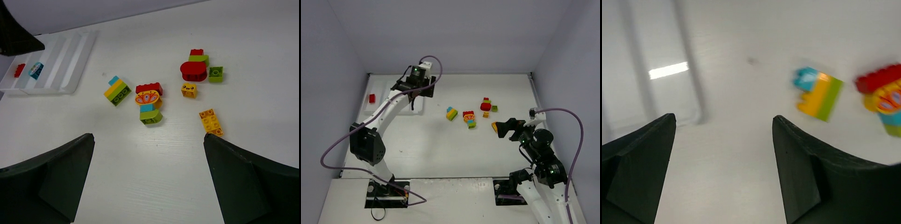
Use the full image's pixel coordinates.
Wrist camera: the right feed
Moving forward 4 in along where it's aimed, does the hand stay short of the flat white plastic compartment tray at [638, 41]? yes
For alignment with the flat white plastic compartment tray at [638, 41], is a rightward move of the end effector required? no
